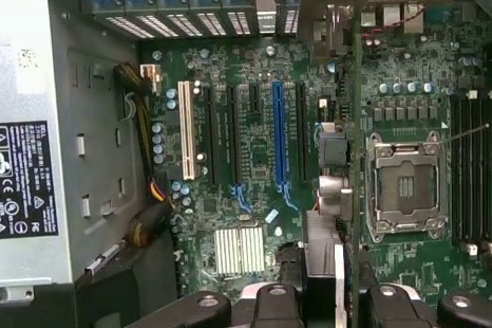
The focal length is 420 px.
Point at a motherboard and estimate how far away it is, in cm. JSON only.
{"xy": [243, 107], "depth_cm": 37.6}
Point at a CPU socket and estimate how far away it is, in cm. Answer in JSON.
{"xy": [404, 170], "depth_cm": 38.6}
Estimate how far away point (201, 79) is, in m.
0.37
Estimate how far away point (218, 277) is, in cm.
38.3
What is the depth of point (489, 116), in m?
0.39
